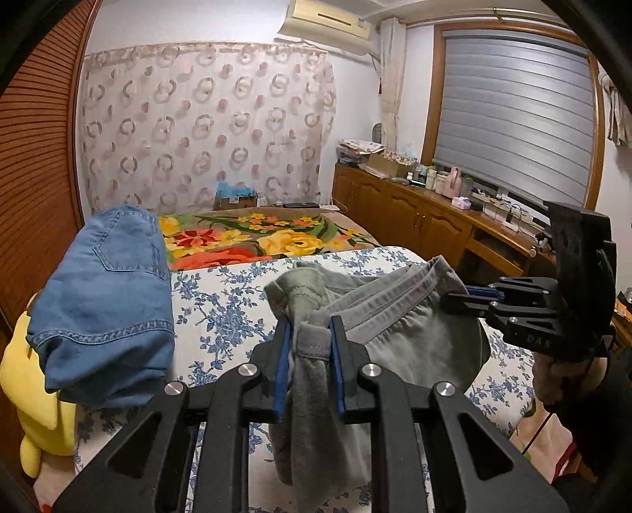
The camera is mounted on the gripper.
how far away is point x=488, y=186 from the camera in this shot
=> About 1.37 m
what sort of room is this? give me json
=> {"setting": "bedroom"}
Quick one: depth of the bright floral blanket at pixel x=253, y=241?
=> About 1.12 m
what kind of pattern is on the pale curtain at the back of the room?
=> It has rows of ring shapes and small dots on a pale background.
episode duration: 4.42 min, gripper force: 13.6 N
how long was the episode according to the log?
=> The episode lasted 4.42 min.
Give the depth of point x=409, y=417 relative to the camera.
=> About 0.05 m
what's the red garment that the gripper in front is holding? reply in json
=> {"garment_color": "gray", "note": "the garment at the gripper is gray, not red"}
